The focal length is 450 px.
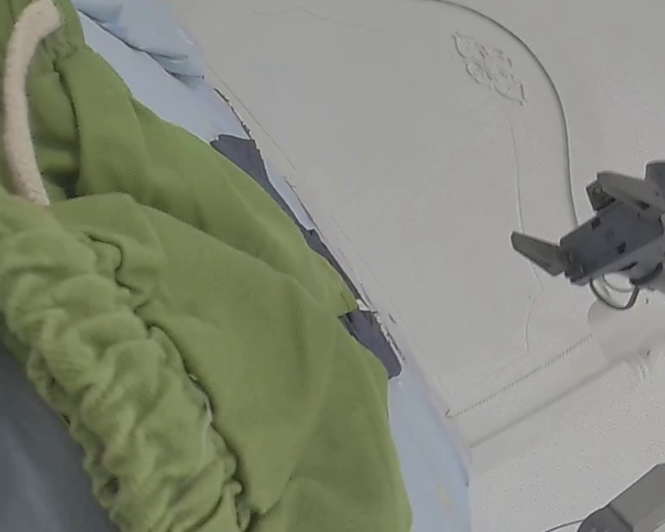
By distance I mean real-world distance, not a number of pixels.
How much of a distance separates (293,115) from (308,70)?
13.0 centimetres

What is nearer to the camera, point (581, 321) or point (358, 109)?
point (581, 321)

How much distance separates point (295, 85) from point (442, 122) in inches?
14.68

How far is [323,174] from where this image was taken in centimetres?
112.2

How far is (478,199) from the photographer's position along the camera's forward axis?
1021mm

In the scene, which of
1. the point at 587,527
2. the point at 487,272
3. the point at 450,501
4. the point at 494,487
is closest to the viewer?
the point at 587,527

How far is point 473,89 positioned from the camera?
3.481ft

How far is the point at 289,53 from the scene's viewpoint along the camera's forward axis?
1.201 metres

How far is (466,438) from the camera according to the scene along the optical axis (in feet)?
3.078

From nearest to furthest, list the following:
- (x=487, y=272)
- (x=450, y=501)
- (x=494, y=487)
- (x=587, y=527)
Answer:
(x=587, y=527) → (x=450, y=501) → (x=494, y=487) → (x=487, y=272)

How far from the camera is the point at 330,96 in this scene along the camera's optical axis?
1148mm

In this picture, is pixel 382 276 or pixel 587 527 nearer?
pixel 587 527

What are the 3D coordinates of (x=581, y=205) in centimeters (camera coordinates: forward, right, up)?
(96.6, 52.9, 15.3)

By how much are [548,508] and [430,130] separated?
834 mm

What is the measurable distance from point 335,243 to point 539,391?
555 mm

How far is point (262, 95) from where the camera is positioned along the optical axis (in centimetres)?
120.3

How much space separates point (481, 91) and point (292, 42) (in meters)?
0.487

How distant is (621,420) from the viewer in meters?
0.808

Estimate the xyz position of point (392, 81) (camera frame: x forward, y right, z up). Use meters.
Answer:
(1.114, 0.151, 0.442)

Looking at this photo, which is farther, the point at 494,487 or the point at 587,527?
the point at 494,487

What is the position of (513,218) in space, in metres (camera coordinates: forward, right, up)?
(0.997, 0.388, 0.115)

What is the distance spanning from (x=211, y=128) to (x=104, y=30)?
226 millimetres

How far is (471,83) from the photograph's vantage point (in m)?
1.065
